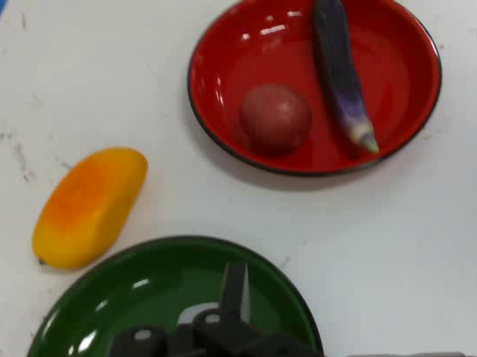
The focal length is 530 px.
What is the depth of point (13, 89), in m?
0.564
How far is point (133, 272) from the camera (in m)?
0.441
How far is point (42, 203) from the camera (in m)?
0.492
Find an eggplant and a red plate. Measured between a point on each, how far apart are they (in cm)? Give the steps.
Eggplant: pixel (340, 81), depth ≈ 49.6 cm
Red plate: pixel (257, 44), depth ≈ 56.5 cm
Offset across the image ≈ 9.7 cm
Depth offset = 56.5 − 49.6 = 6.9 cm
Total distance = √(offset across the image² + depth offset²) = √(9.7² + 6.9²) = 11.9 cm
